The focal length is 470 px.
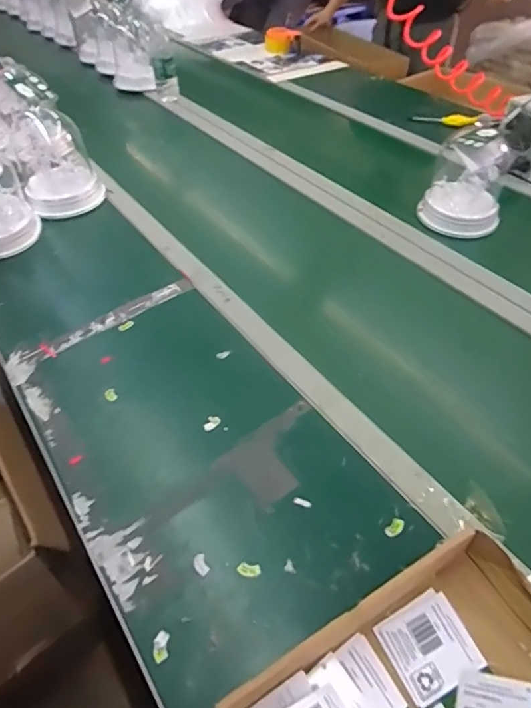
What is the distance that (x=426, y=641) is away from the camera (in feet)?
1.475

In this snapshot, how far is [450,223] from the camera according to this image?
891 mm

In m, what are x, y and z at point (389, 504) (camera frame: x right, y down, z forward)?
(0.140, 0.165, 0.543)

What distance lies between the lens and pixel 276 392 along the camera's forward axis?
2.127ft

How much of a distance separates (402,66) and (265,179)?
2.263 feet

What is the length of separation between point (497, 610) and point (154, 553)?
33.9 centimetres

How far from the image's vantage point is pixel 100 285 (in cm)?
81.8

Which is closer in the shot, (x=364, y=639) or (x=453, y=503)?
(x=364, y=639)

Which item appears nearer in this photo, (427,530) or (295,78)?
(427,530)

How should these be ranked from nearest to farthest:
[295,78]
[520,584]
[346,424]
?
[520,584] → [346,424] → [295,78]

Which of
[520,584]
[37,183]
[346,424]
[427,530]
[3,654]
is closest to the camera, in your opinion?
[520,584]

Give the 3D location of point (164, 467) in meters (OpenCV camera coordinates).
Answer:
(-0.118, 0.130, 0.585)

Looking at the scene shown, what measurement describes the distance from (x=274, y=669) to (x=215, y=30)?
237.0 cm

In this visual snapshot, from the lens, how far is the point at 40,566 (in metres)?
0.799

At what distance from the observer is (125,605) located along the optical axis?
493 millimetres

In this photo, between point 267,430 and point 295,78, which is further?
point 295,78

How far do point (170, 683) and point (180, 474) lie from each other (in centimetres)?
19.3

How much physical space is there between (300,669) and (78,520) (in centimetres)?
27.5

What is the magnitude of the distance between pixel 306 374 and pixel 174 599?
0.294 m

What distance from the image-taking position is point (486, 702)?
40.5cm

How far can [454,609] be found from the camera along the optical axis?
46.8 centimetres

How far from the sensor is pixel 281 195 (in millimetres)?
1429

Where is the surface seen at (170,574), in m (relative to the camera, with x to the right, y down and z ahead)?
(-0.093, 0.217, 0.510)
